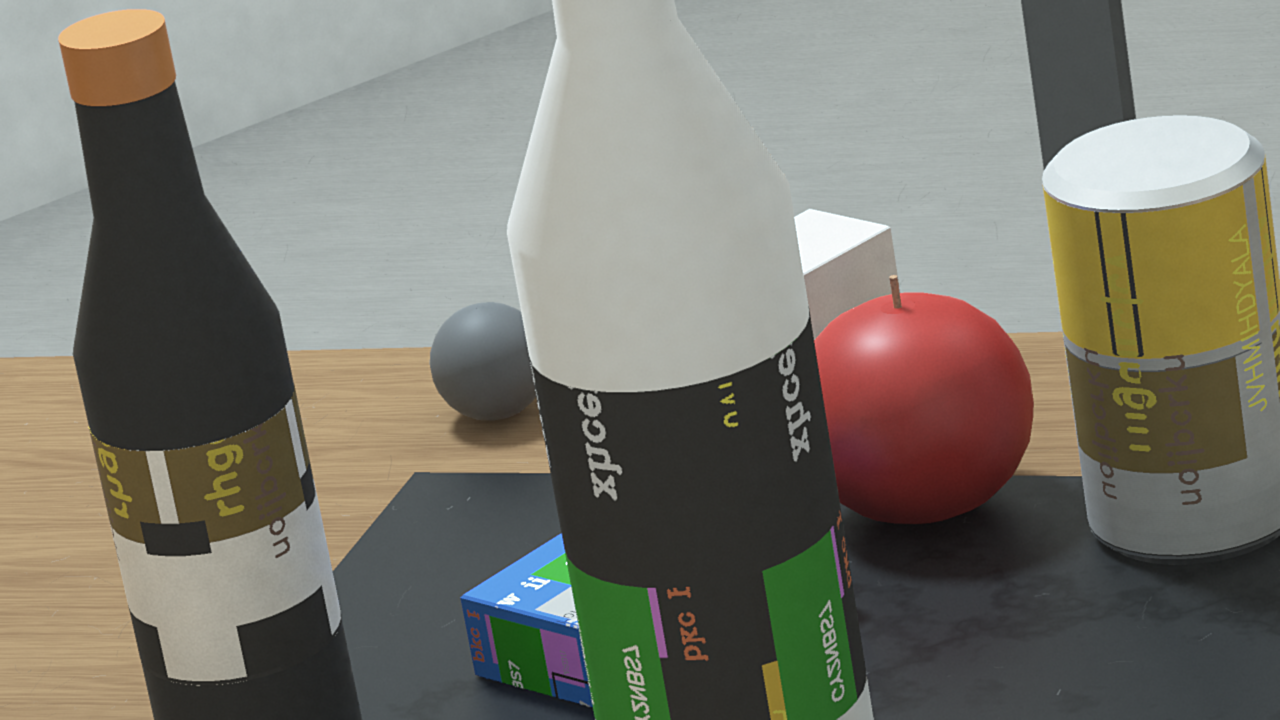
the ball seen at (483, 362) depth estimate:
1.64m
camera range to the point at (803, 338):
1.31m
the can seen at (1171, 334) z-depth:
1.45m
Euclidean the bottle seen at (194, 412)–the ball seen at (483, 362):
0.26m
